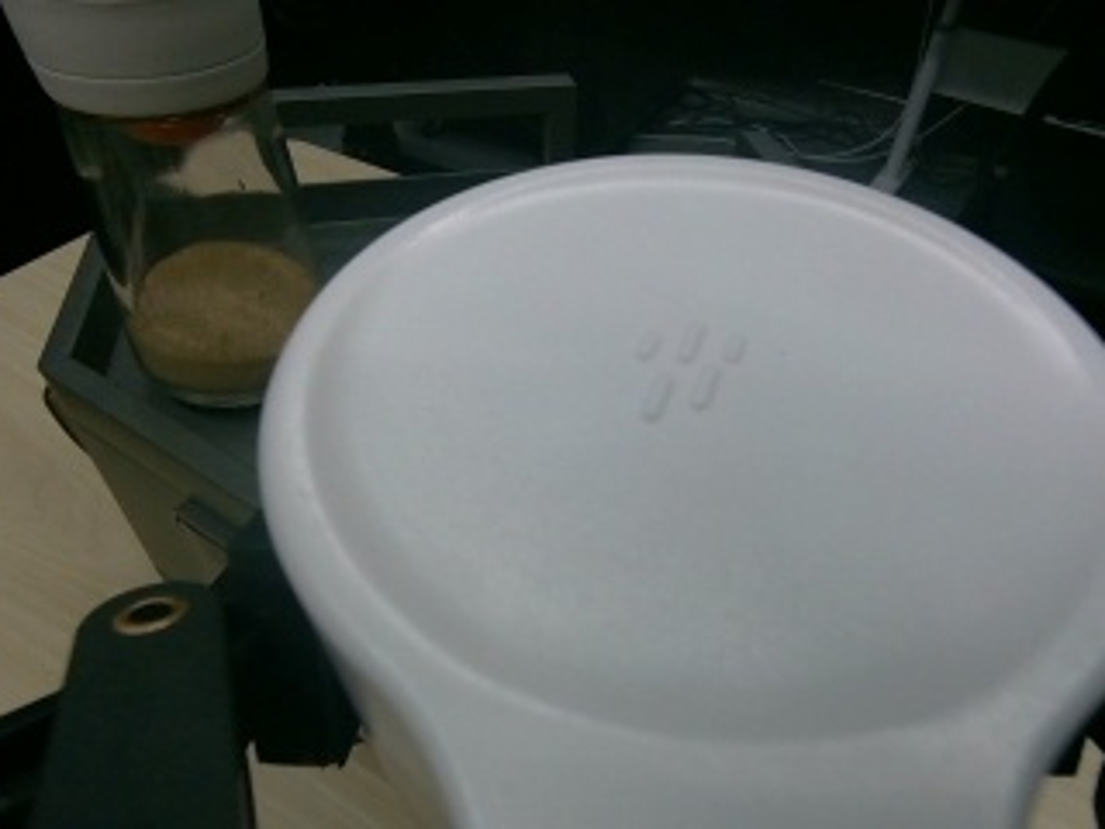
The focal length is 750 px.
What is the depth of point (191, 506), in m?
0.223
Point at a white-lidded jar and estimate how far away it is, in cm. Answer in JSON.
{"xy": [150, 63], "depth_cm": 17.7}
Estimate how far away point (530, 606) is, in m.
0.064
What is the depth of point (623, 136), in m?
2.378
